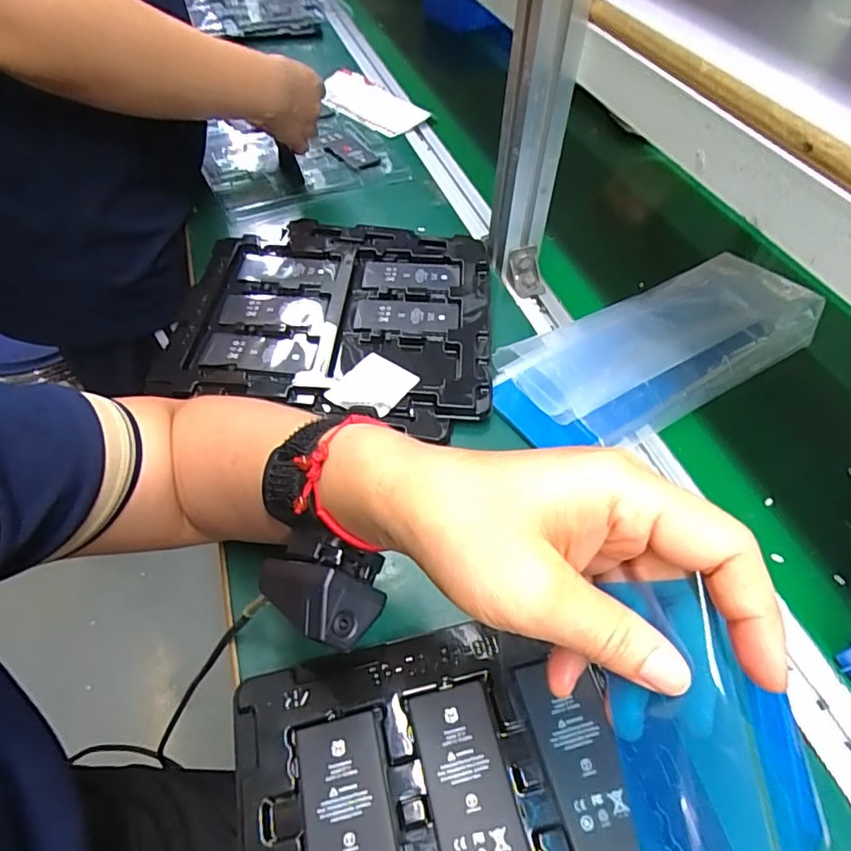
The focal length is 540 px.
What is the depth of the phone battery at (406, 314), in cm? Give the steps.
Opposite edges: (354, 315), (459, 320)
True size: about 9.5 cm
Size in the image = sqrt((459 - 354)^2 + (320 - 315)^2) = 105 px
Distance = focal length * true size / size in the image = 540 * 9.5 / 105 = 48.9 cm
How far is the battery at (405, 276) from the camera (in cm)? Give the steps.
Opposite edges: (363, 274), (460, 278)
True size: about 9.4 cm
Size in the image = sqrt((460 - 363)^2 + (278 - 274)^2) = 97 px
Distance = focal length * true size / size in the image = 540 * 9.4 / 97 = 52.3 cm
